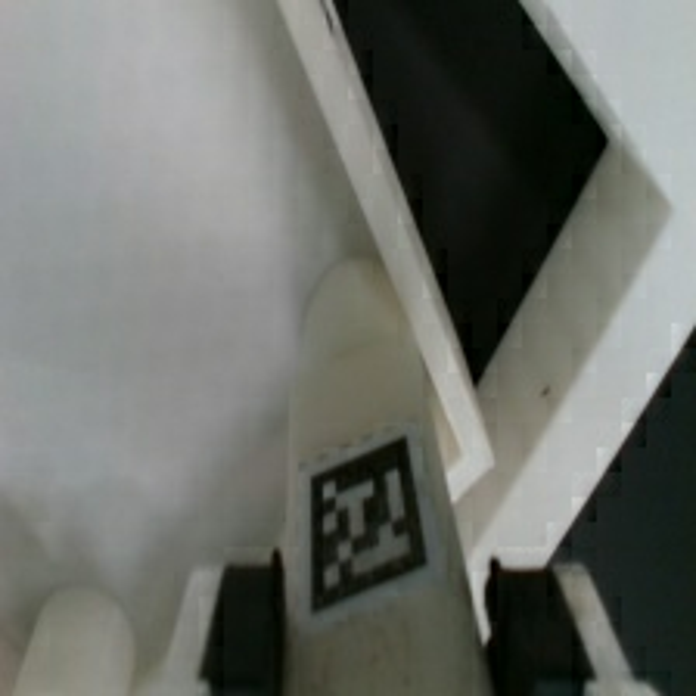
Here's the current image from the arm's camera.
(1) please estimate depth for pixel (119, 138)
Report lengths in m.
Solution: The distance between the lens and pixel (119, 138) is 0.125 metres.
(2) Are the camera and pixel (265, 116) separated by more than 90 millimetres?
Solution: Yes
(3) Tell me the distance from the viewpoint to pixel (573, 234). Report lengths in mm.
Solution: Looking through the camera, pixel (573, 234) is about 139 millimetres away.
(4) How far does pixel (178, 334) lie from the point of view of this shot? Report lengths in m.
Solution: From the viewpoint of this photo, pixel (178, 334) is 0.142 metres away.
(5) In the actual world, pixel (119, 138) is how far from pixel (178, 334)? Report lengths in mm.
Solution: From pixel (119, 138) to pixel (178, 334) it is 34 millimetres.
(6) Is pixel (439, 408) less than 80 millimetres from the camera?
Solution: No
